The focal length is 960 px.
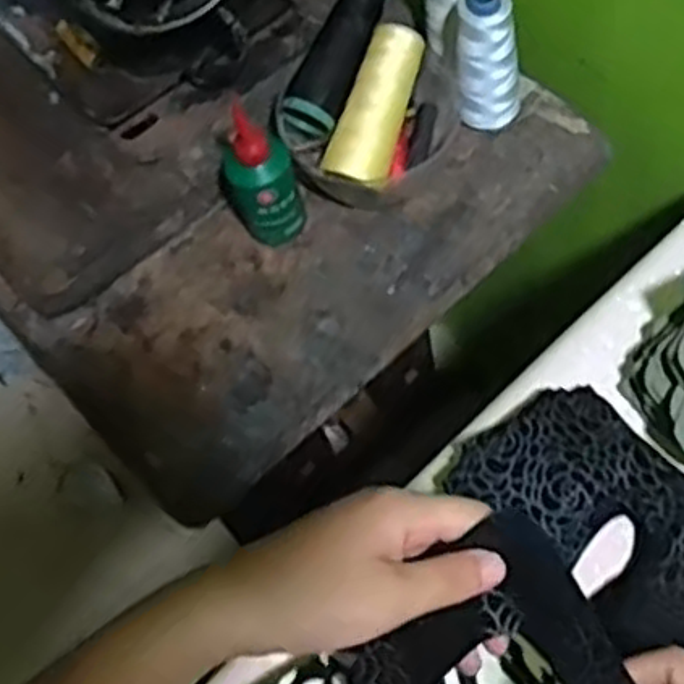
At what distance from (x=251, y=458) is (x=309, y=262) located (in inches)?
5.40

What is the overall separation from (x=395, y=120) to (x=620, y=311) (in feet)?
0.635

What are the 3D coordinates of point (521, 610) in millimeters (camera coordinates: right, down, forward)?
(73, 106, 387)

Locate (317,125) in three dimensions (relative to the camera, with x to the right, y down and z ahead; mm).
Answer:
(-15, -145, 632)

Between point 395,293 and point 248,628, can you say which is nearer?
point 248,628

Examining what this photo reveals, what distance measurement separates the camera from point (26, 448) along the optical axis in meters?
1.436

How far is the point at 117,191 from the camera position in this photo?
671mm

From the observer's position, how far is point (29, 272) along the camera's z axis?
25.62 inches

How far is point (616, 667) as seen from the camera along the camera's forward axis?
37.0cm

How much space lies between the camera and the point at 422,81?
2.162 feet

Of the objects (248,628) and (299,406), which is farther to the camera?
(299,406)

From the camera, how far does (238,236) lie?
0.670 metres

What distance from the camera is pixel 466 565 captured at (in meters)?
0.381

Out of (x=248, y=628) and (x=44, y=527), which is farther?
(x=44, y=527)

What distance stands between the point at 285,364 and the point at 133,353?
0.336ft

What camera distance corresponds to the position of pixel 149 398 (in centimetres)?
62.4

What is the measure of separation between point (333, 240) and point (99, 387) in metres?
0.178

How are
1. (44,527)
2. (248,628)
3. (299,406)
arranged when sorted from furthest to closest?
(44,527)
(299,406)
(248,628)

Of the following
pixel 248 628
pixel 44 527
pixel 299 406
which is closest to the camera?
pixel 248 628

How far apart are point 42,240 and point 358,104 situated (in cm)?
22.2

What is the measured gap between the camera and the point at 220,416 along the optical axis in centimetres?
61.4

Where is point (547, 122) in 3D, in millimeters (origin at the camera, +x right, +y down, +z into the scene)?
(149, -160, 671)
